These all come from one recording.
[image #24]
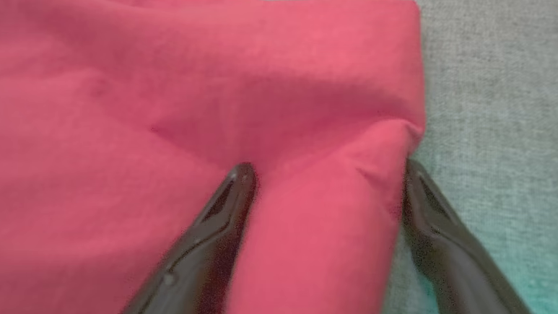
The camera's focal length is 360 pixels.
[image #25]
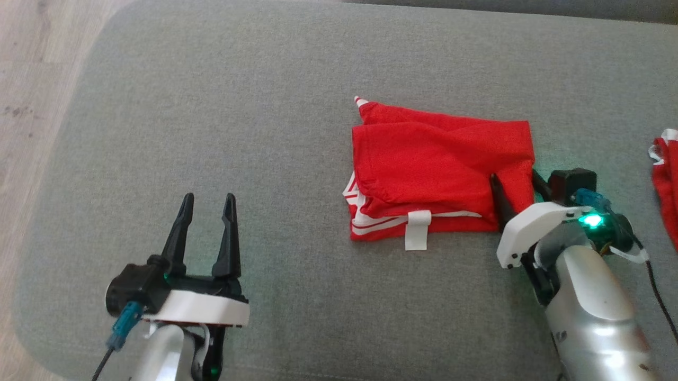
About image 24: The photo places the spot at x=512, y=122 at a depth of 0.100 metres.
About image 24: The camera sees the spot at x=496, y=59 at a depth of 0.114 metres.
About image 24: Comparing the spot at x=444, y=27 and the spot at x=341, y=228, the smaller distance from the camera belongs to the spot at x=341, y=228.
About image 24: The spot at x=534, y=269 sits 0.080 metres from the camera.
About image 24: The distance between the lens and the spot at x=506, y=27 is 0.122 metres.
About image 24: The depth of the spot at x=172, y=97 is 0.109 metres.
